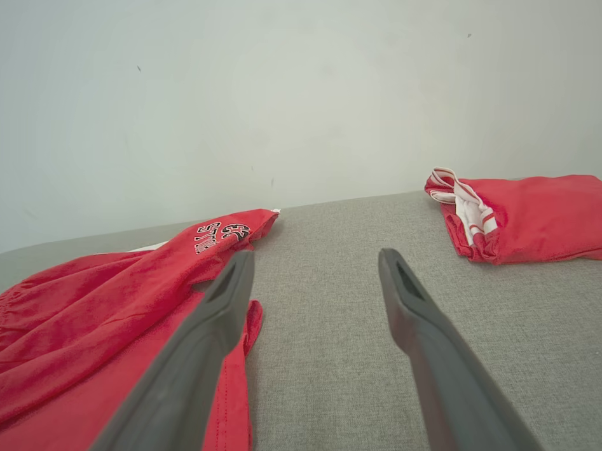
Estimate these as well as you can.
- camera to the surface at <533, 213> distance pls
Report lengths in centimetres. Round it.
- 28cm.
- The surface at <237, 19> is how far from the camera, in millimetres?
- 549mm.
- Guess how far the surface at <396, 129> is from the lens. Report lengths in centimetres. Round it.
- 58cm.
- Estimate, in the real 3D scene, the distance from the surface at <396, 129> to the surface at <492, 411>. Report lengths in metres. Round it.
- 0.59m.
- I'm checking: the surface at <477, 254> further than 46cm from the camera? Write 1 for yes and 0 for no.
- 0
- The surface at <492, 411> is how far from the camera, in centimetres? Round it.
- 5cm.
